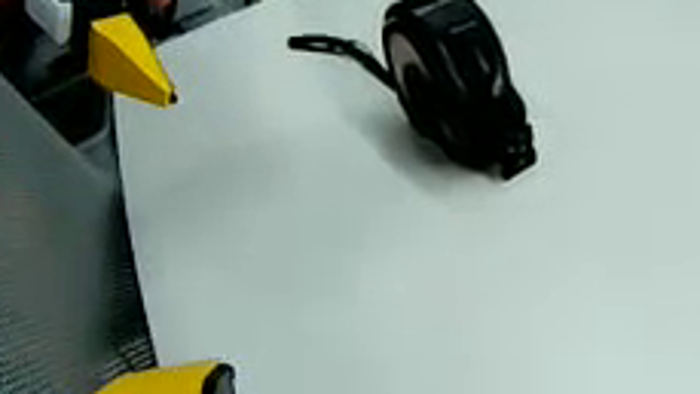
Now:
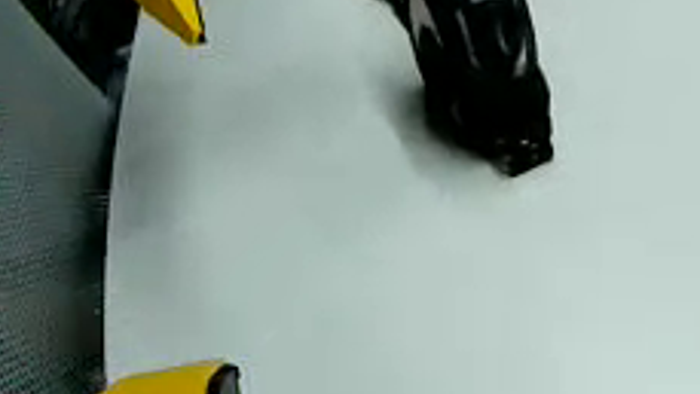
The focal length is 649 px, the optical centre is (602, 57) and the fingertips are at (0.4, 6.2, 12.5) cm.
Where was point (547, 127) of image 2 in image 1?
[528, 134]
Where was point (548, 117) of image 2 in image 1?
[528, 126]
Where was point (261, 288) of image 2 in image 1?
[275, 324]
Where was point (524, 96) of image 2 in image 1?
[504, 111]
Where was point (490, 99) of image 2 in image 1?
[476, 116]
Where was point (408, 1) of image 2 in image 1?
[386, 46]
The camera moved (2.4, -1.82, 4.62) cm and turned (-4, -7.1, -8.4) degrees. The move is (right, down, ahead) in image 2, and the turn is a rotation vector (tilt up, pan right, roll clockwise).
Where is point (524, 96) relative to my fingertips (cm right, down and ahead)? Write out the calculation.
In image 1: (504, 111)
Lens distortion: small
Corrected for the turn = (504, 111) rotated by (4, 7.1, 8.4) degrees = (582, 56)
Parallax in x = 582 - 524 = 58 px
Pixels from centre = 582 - 602 = -20 px
Depth = (focal length * move right - pixels from centre * move ahead) / parallax = (649 * 2.4 - (-20) * 4.62) / 58 = (1557.6 - (-92.4)) / 58 = 1650 / 58 = 28.4 cm
Right of the camera = (x - centre x) * depth / focal length = (524 - 602) * 28.4 / 649 = -3.4 cm
Down from the camera = (y - centre y) * depth / focal length = (96 - 57) * 28.4 / 649 = 1.7 cm
Offset = (right, down, depth) - fingertips = (-3.4, 1.7, 28.4) - (0.4, 6.2, 12.5) = (-3.8, -4.5, 15.9) cm
Between the fingers? no
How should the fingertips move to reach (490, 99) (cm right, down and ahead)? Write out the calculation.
In image 1: (476, 116)
Lens distortion: small
Corrected for the turn = (476, 116) rotated by (4, 7.1, 8.4) degrees = (554, 57)
Parallax in x = 554 - 490 = 64 px
Pixels from centre = 554 - 602 = -48 px
Depth = (focal length * move right - pixels from centre * move ahead) / parallax = (649 * 2.4 - (-48) * 4.62) / 64 = (1557.6 - (-221.76)) / 64 = 1779.36 / 64 = 27.8 cm
Right of the camera = (x - centre x) * depth / focal length = (490 - 602) * 27.8 / 649 = -4.8 cm
Down from the camera = (y - centre y) * depth / focal length = (99 - 57) * 27.8 / 649 = 1.8 cm
Offset = (right, down, depth) - fingertips = (-4.8, 1.8, 27.8) - (0.4, 6.2, 12.5) = (-5.2, -4.4, 15.3) cm
Between the fingers? no
